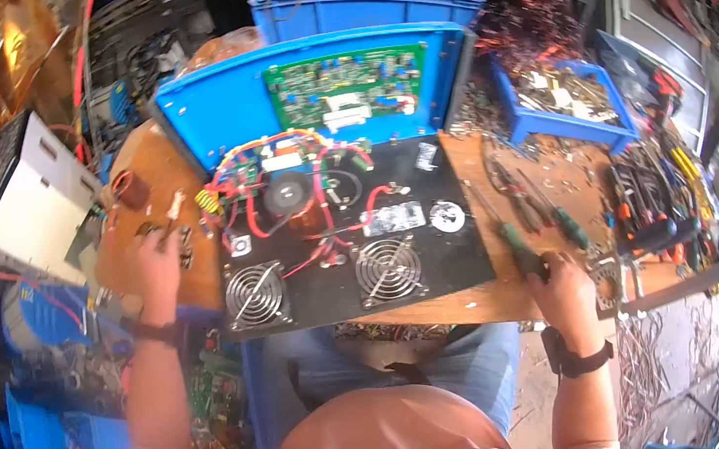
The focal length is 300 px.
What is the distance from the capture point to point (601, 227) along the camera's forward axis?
1.403ft

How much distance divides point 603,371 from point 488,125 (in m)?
0.471

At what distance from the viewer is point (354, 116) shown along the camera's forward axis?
0.405 metres

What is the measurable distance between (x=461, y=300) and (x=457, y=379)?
0.188 m

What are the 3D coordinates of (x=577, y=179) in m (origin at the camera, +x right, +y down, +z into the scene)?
(0.424, -0.092, 0.475)

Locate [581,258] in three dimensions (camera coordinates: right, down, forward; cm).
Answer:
(37.8, 5.4, 41.1)

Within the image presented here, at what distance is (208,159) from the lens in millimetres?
439

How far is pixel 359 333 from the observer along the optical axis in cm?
109.9

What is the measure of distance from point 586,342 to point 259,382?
0.645m

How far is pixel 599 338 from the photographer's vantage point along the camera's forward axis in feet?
0.874

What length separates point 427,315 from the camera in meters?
0.394

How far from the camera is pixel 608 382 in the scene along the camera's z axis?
0.245m

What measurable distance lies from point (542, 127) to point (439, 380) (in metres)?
0.516

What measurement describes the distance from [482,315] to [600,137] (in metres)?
0.499

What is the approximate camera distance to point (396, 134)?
0.483 meters

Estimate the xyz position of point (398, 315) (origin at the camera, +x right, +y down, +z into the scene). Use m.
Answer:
(0.053, 0.124, 0.399)

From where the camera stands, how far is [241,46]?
54.9 cm
